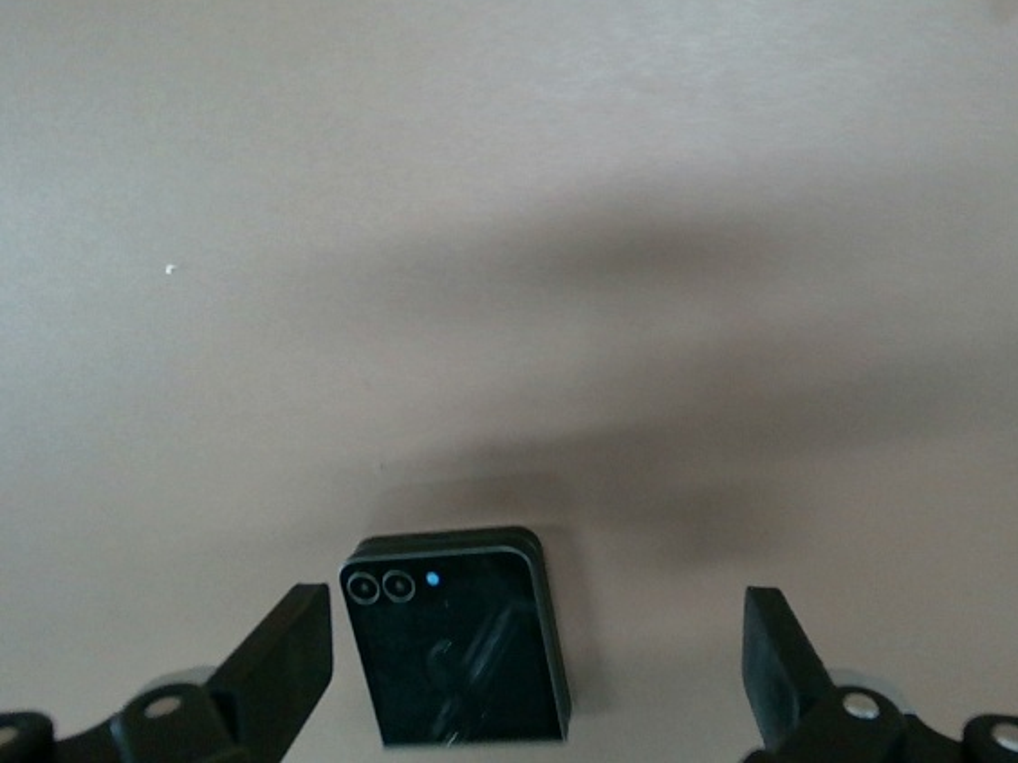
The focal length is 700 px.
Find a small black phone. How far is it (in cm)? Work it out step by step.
Location: (452, 610)
Opposite edges: (361, 658), (555, 622)
Size in the image = √((555 - 361)² + (658 - 622)²) = 197 px
Real size ≈ 7.4 cm
Distance = focal length · real size / size in the image = 700 · 7.4 / 197 = 26.3 cm
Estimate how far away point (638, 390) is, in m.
0.23
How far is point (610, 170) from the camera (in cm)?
21.5
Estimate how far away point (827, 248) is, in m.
0.21
